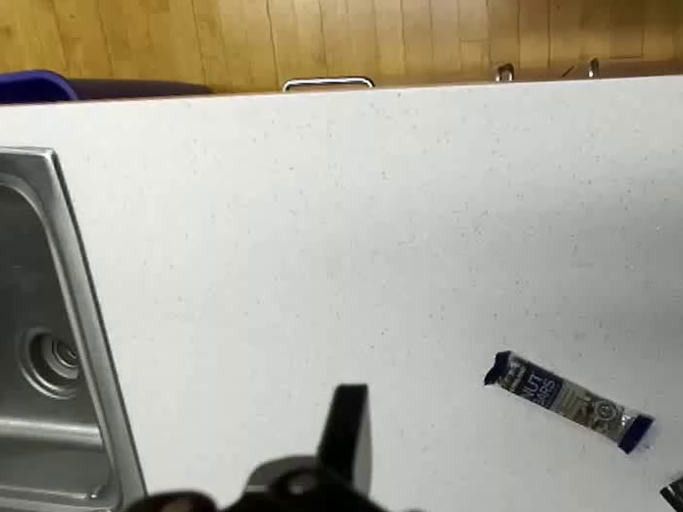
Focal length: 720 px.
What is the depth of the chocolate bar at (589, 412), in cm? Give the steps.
Real span ~ 16.6 cm
Endpoints: (491, 366), (643, 437)
Span in pixels = sqrt((643 - 491)**2 + (437 - 366)**2) = 168 px
Distance from the camera = focal length * real span / span in pixels = 720 * 16.6 / 168 = 71.1 cm
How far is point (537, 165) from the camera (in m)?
0.639
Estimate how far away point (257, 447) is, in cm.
84.5
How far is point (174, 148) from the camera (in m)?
0.728
